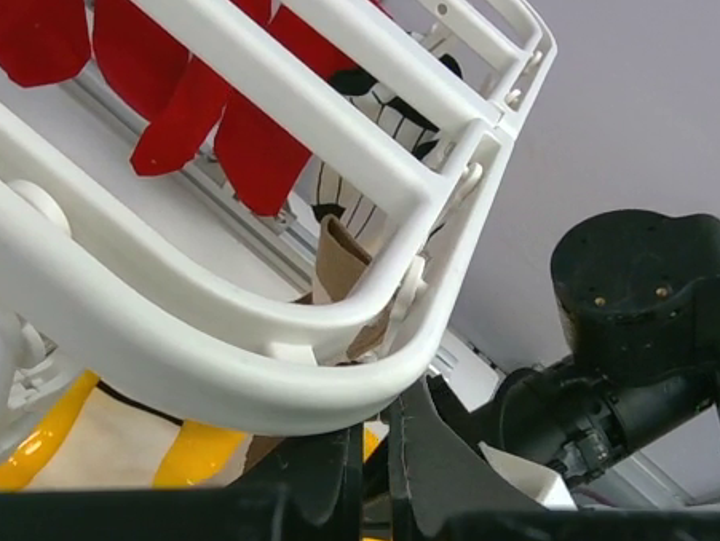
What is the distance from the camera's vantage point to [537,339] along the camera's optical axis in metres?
0.781

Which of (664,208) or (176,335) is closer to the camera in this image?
(176,335)

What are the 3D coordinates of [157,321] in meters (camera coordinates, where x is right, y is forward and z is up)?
(-0.028, 0.088, -0.007)

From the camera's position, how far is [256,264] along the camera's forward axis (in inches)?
26.10

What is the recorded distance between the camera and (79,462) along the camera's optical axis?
18.48 inches

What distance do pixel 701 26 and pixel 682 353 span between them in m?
0.403

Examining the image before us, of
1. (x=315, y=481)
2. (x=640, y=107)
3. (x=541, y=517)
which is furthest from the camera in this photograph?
(x=640, y=107)

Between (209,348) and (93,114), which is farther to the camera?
(93,114)

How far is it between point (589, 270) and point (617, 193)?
435mm

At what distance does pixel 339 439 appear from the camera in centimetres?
9.6

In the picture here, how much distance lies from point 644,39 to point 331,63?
0.413 metres

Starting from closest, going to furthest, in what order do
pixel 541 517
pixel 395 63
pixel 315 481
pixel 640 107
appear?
pixel 541 517 → pixel 315 481 → pixel 395 63 → pixel 640 107

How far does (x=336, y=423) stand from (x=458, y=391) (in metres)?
0.643

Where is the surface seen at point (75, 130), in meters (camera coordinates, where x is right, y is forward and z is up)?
(-0.289, 0.645, 0.143)

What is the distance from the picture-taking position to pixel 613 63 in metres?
0.581

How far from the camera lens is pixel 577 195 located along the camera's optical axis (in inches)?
26.12

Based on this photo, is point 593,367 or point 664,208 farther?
point 664,208

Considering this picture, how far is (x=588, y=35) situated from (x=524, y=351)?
1.281 feet

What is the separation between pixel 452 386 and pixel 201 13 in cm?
60.2

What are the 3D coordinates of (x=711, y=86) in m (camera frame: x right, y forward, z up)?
(0.314, 0.553, 0.164)

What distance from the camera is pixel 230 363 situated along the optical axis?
0.088 meters

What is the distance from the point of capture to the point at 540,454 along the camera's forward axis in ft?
0.919

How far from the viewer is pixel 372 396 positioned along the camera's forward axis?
0.101m
